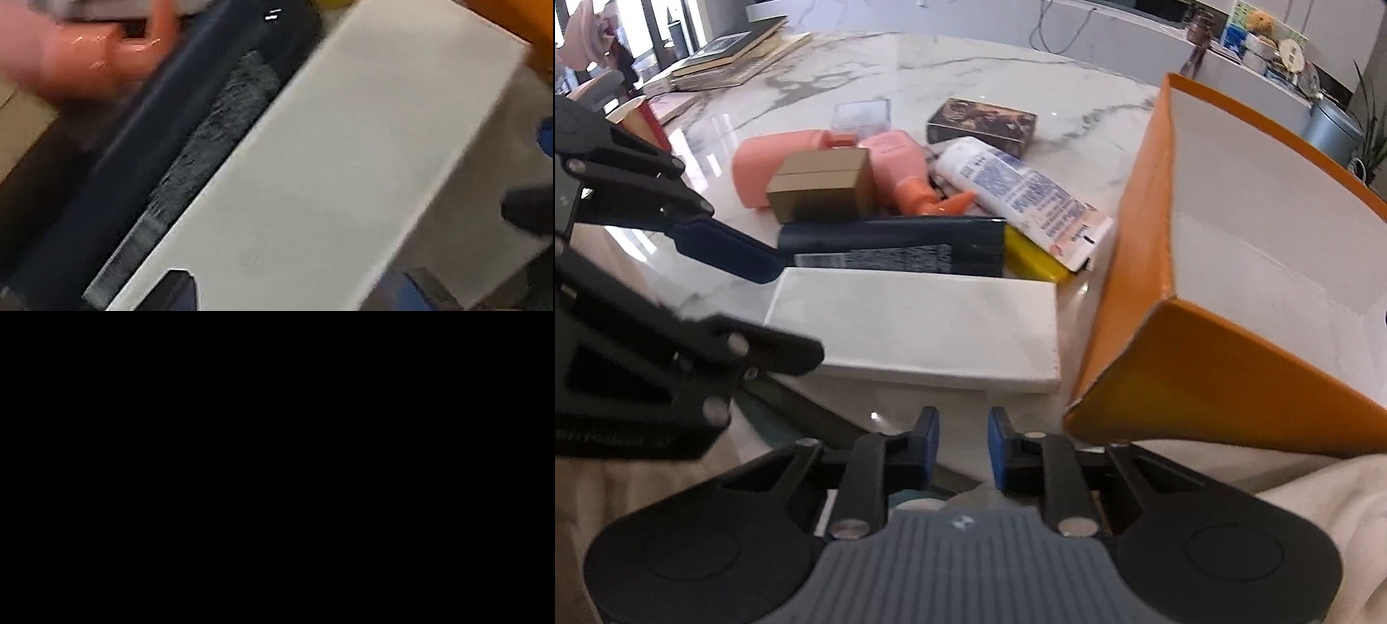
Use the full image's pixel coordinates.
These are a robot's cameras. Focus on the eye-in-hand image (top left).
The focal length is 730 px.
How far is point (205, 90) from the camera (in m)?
0.219
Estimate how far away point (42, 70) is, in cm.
23.4
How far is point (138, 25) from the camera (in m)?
0.249
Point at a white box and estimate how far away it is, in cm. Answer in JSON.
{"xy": [331, 145], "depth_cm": 21.8}
